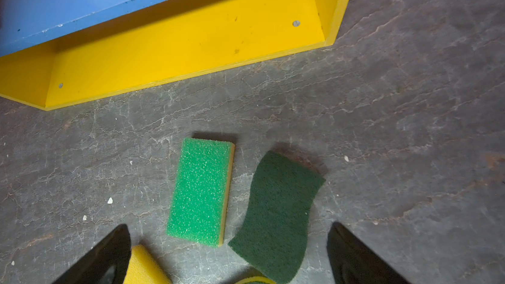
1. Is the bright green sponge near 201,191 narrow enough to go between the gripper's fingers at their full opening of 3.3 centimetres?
no
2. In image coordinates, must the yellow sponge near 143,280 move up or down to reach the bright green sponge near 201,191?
up
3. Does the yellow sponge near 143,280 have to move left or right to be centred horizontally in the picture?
right
